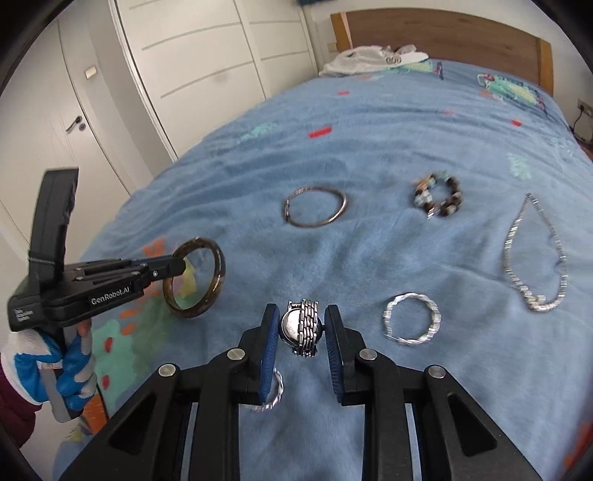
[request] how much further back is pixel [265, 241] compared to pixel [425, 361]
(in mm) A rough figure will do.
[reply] approximately 103 millimetres
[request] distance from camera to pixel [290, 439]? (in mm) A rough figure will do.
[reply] approximately 110 millimetres
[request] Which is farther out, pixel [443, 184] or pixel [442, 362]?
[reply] pixel [443, 184]
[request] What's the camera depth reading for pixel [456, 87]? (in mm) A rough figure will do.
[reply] approximately 554 millimetres
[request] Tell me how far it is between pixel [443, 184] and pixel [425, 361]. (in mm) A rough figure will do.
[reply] approximately 189 millimetres
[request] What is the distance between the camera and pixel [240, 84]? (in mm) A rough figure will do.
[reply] approximately 1009 millimetres
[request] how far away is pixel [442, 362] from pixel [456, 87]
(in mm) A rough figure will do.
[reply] approximately 979 millimetres
